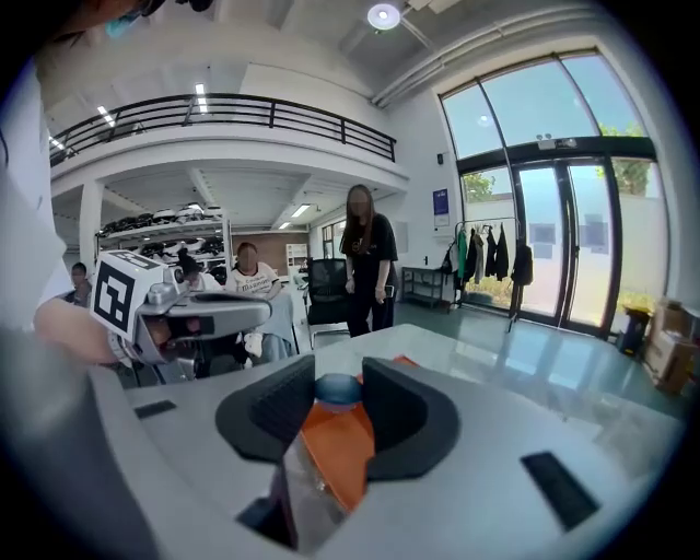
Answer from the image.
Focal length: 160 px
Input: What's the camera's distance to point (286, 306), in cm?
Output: 142.3 centimeters.
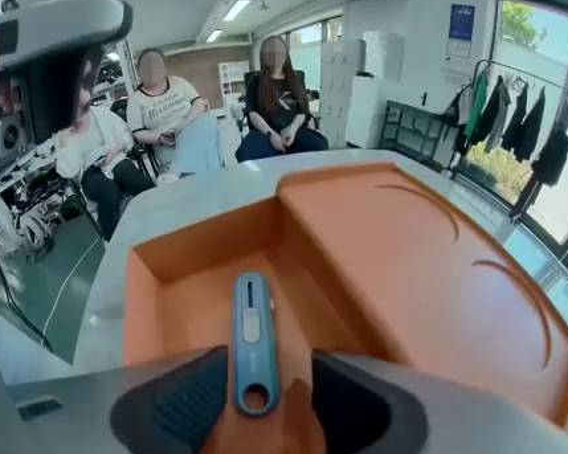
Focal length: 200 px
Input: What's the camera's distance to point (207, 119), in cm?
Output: 114.9 centimeters.
